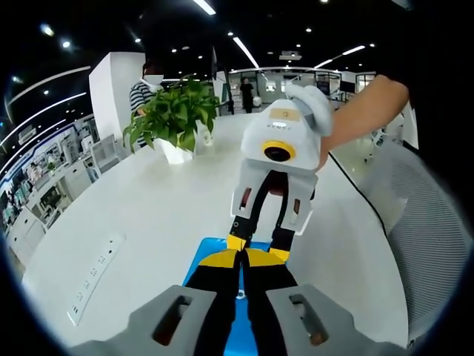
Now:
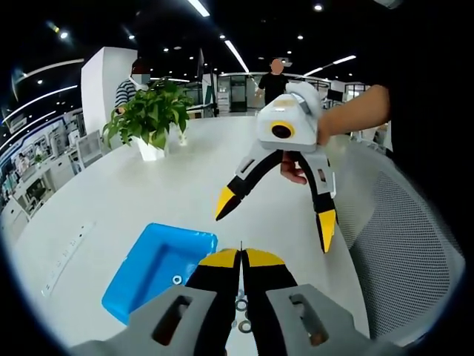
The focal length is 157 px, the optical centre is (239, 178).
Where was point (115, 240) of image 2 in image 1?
[155, 255]
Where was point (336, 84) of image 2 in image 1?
[347, 75]
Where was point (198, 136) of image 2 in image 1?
[220, 135]
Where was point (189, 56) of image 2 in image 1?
[198, 55]
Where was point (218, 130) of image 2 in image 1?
[237, 128]
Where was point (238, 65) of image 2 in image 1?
[248, 61]
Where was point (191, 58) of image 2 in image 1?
[200, 57]
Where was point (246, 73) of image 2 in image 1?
[257, 68]
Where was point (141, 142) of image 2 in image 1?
[166, 144]
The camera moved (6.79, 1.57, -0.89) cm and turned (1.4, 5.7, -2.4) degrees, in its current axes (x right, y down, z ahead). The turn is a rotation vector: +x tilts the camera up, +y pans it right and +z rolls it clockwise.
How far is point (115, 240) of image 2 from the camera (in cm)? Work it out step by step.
Match in image 1: (155, 255)
Lens distortion: too large to triangulate
Depth by eye ≈ 23.3 cm
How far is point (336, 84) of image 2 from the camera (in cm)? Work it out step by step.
Match in image 1: (347, 75)
Lens distortion: too large to triangulate
Depth by eye ≈ 447.1 cm
